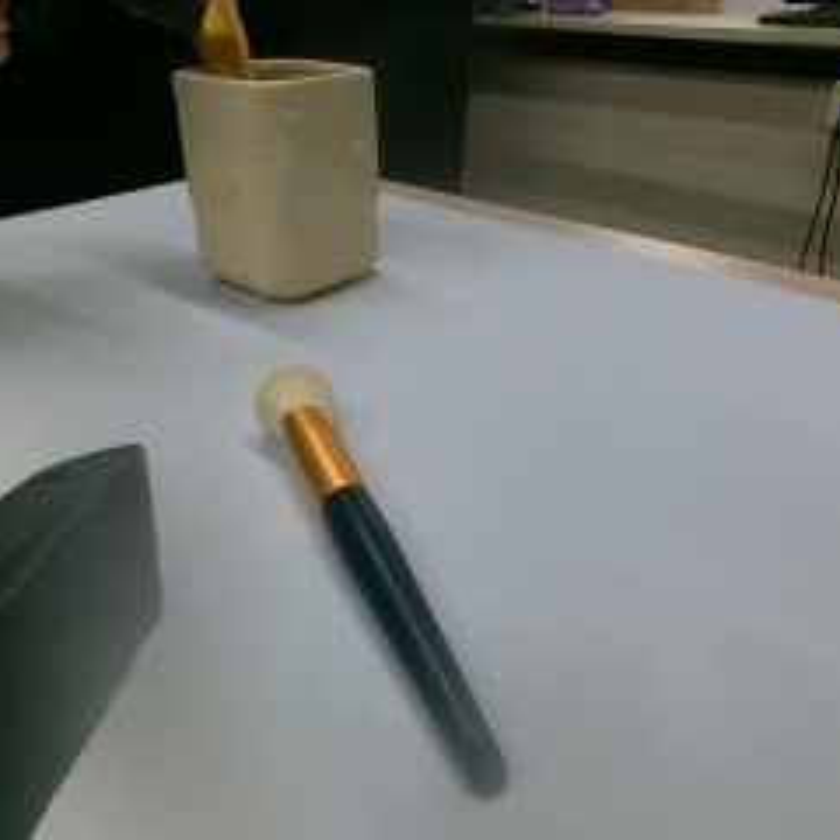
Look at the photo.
Operator: Relative to the cup, is the camera's pointing error a rightward one?
Robot: yes
Operator: Relative to the cup, is the camera's pointing error a leftward one?
Robot: no
